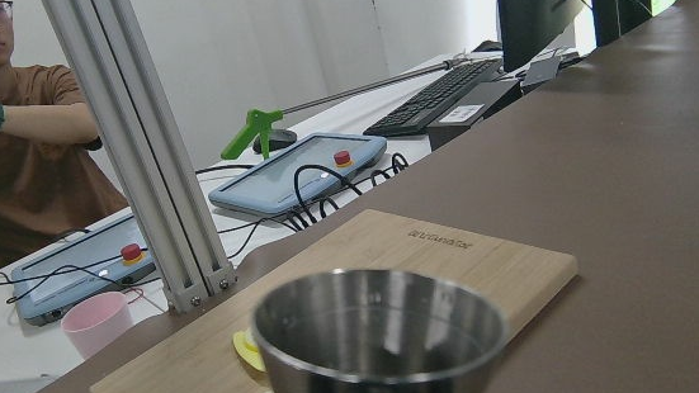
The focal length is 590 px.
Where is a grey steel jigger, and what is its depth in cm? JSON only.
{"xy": [339, 331], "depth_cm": 21.7}
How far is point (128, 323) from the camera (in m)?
0.664
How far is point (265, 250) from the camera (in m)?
0.618
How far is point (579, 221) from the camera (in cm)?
55.4
